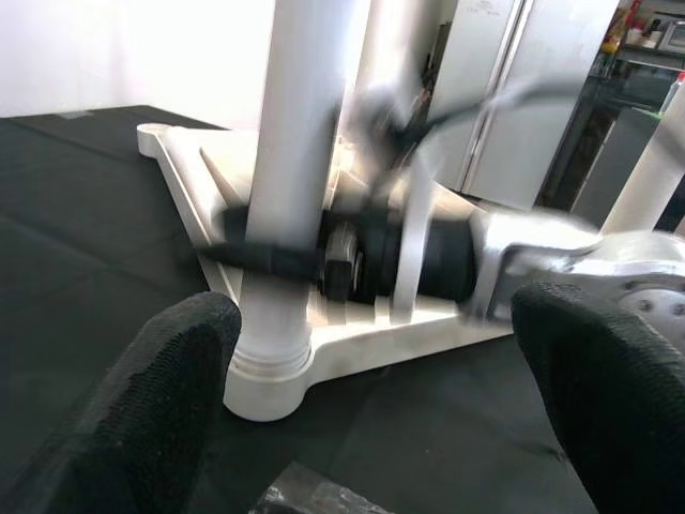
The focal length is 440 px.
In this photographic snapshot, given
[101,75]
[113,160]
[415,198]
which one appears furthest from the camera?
[101,75]

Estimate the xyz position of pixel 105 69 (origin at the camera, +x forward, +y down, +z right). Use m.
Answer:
(0.761, -0.333, -0.423)

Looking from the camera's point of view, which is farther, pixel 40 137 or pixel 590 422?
pixel 40 137

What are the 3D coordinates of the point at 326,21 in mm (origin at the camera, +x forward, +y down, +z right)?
(190, -104, -8)

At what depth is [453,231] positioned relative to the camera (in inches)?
8.79

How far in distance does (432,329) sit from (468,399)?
5.7 cm

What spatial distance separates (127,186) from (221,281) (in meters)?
0.262

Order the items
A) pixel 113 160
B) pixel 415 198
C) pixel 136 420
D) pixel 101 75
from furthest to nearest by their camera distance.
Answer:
pixel 101 75 > pixel 113 160 > pixel 415 198 > pixel 136 420

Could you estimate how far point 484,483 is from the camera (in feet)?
0.848

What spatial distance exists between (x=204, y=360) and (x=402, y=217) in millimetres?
148

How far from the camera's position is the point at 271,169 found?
0.214m

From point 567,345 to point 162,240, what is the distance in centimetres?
40.8

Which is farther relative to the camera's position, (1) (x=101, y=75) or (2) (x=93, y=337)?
(1) (x=101, y=75)

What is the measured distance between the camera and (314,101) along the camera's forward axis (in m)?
0.202

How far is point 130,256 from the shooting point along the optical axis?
15.38 inches

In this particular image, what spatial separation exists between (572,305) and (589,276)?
14.4 cm

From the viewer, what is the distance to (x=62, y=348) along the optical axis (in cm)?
28.4

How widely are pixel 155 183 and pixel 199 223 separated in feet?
0.603

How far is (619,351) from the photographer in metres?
0.069

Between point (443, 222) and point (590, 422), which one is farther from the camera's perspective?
point (443, 222)

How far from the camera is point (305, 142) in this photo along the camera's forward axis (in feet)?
0.683

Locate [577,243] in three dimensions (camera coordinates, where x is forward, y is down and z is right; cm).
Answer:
(21.6, -0.7, 11.6)

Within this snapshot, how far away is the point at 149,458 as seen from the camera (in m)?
0.063
